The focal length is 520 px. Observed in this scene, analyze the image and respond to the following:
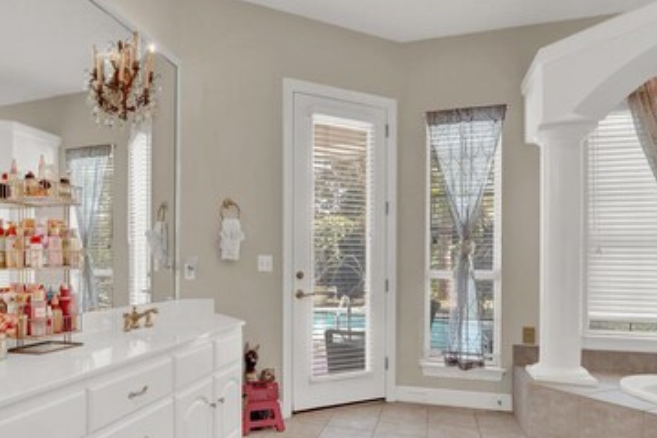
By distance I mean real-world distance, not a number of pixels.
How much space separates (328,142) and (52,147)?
2.14m

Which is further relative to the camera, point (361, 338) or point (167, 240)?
point (361, 338)

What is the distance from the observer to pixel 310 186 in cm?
374

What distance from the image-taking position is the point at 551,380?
3337mm

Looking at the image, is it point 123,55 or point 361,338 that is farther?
point 361,338

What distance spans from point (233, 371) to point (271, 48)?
220 centimetres

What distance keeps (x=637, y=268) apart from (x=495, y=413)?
1.36 metres

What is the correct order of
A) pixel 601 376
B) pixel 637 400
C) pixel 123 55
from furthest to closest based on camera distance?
pixel 601 376 > pixel 637 400 > pixel 123 55

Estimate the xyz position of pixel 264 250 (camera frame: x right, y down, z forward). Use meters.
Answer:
(-0.45, 0.22, 3.50)

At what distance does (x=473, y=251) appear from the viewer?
13.0 ft

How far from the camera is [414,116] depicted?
4.18m

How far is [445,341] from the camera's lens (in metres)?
3.99

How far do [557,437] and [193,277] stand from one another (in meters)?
2.36

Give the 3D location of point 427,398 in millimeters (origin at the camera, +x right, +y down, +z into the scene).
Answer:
(719, 1363, 3987)

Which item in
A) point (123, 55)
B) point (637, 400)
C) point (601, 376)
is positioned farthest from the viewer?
point (601, 376)

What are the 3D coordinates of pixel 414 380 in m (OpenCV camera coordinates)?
(0.63, 1.24, 4.03)

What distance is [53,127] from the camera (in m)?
2.05

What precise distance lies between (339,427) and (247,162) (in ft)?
6.08

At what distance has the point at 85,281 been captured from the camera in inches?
86.7

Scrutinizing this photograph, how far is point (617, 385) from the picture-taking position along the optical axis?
131 inches

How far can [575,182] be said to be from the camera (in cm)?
344

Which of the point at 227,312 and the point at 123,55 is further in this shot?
the point at 227,312

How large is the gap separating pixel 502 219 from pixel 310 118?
1.56 metres
